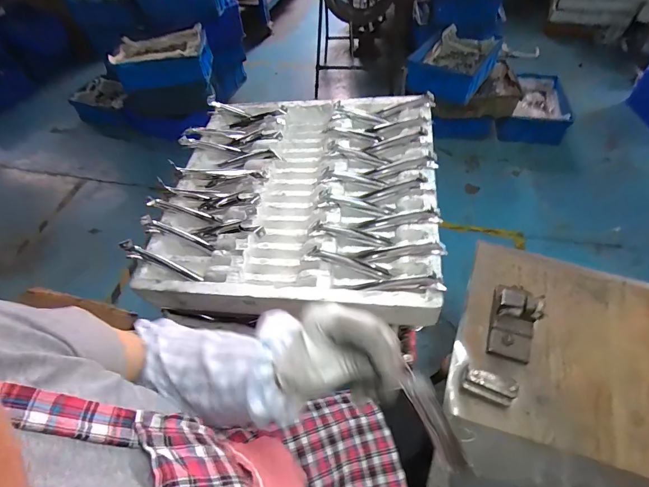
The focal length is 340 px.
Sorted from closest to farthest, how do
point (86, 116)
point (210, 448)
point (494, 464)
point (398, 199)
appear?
point (210, 448), point (494, 464), point (398, 199), point (86, 116)

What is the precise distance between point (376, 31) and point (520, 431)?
8.738 ft

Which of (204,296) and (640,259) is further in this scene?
(640,259)

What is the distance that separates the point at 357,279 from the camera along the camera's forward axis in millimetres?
584

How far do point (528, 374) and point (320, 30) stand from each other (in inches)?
102.42

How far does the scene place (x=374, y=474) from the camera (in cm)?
55.6

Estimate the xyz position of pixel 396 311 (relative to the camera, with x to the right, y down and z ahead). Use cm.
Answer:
(11.5, 10.8, 54.6)

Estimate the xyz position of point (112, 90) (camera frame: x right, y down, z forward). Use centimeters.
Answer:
(-135.3, -97.5, 219.4)

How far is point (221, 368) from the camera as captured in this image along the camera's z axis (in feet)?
1.154

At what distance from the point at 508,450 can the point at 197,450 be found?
1.487ft

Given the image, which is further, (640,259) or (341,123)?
(640,259)

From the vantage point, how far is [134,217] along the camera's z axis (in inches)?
66.03

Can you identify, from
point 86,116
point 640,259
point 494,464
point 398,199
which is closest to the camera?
point 494,464

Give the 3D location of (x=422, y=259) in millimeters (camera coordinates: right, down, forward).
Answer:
(164, 27, 574)

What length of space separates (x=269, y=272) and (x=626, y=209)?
181.1cm

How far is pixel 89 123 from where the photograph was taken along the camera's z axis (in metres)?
2.154

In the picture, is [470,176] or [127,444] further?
[470,176]

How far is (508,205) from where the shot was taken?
5.444 feet

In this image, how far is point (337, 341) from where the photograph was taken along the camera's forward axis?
10.43 inches

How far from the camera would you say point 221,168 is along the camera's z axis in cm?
80.1

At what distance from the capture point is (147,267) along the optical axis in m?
0.635

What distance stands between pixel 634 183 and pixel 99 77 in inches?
124.91

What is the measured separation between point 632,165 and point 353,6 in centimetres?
183.4
